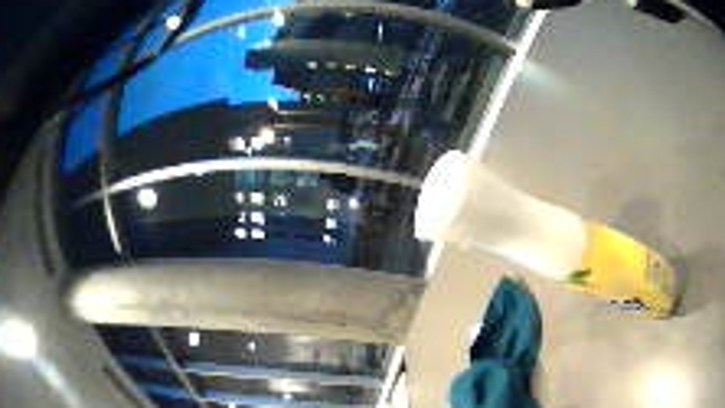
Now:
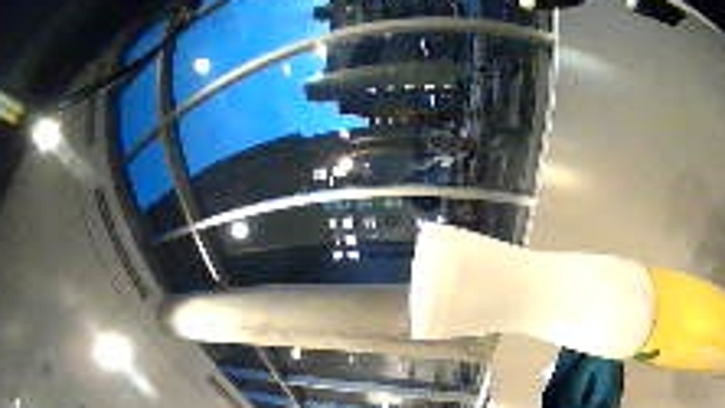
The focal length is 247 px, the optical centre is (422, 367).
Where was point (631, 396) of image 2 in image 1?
[549, 344]
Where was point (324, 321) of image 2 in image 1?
[229, 298]
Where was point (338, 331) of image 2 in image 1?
[241, 309]
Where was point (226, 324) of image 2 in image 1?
[129, 302]
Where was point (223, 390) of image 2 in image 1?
[119, 382]
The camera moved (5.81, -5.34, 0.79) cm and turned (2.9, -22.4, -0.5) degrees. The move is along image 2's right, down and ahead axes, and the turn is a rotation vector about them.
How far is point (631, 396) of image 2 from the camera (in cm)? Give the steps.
Same point in image 1: (549, 344)
Lens distortion: too large to triangulate
Depth by eye ≈ 24.6 cm
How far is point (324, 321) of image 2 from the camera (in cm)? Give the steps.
Same point in image 1: (229, 298)
Lens distortion: too large to triangulate
Depth by eye ≈ 189.6 cm
